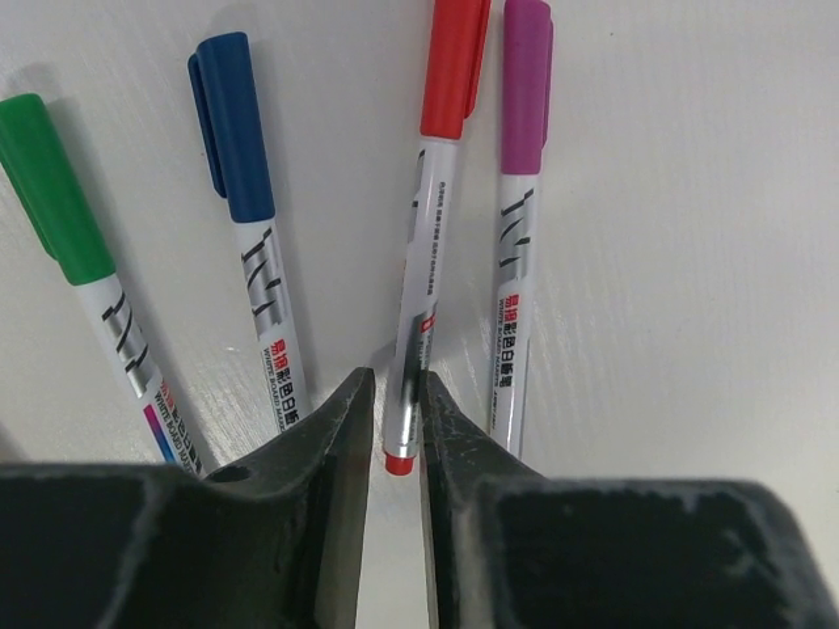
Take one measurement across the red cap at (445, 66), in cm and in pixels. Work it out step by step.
Actual size ~ 1.3 cm
Edge pixels: (427, 64), (478, 70)
Size in pixels = sqrt((478 - 427)**2 + (70 - 64)**2) = 51 px
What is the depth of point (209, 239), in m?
0.132
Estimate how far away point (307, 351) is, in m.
0.148
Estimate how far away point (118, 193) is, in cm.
12.4
